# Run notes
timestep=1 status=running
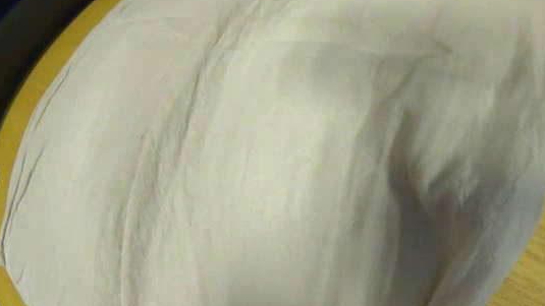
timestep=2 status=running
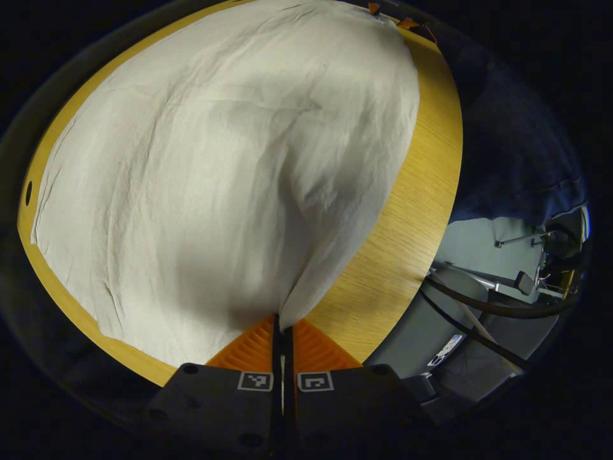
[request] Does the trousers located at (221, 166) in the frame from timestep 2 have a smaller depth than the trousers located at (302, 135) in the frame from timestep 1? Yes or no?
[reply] Yes.
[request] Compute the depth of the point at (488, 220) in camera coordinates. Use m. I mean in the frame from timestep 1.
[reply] 0.095
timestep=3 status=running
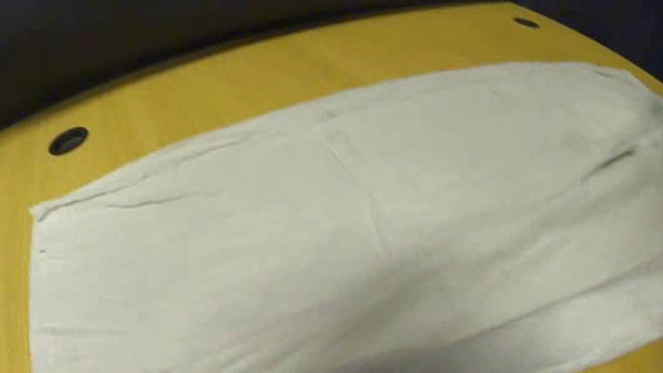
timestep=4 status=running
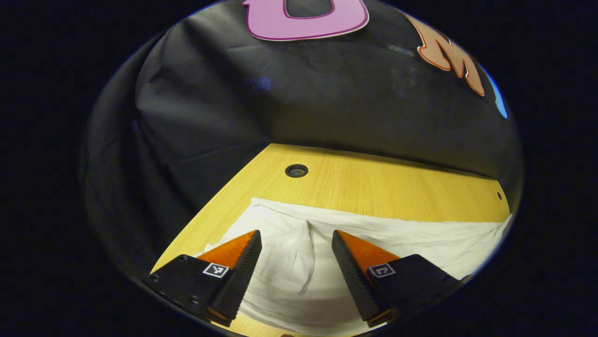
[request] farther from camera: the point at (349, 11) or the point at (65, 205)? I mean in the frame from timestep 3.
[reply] point at (349, 11)
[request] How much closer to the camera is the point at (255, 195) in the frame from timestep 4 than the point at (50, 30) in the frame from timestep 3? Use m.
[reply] 0.065
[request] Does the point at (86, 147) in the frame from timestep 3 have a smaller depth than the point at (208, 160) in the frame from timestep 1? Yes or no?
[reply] No.
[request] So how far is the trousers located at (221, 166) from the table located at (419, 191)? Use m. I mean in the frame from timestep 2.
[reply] 0.137
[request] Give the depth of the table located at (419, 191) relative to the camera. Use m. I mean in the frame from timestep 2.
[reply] 0.132
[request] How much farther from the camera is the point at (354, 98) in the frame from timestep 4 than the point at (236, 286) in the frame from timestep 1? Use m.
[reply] 0.152
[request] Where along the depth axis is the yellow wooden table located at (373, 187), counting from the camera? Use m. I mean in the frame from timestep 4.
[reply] 0.271
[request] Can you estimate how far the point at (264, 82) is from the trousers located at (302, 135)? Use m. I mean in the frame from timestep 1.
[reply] 0.038
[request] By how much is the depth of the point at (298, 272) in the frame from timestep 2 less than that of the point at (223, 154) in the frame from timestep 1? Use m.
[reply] 0.023
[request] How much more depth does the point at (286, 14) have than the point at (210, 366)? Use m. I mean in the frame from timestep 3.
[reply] 0.305
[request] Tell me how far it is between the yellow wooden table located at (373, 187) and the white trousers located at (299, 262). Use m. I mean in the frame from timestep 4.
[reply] 0.210
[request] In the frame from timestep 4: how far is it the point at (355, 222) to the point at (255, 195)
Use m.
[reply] 0.185
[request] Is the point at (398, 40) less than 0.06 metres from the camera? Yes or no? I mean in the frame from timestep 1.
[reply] No.
